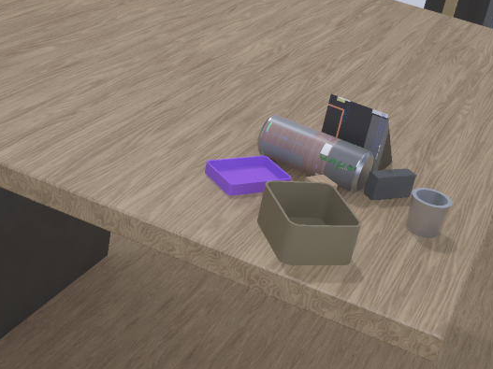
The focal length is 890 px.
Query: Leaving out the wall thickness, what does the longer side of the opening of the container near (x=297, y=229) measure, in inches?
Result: 3.5
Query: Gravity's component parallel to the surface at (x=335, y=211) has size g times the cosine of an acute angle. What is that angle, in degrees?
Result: 0
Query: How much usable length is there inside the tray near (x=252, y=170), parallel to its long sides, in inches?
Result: 3.2
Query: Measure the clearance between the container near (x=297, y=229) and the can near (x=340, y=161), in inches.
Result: 3.0
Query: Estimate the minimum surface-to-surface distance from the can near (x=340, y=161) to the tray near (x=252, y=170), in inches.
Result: 0.3
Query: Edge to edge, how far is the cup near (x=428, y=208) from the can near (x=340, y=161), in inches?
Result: 2.6
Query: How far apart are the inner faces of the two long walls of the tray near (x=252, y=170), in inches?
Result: 2.2
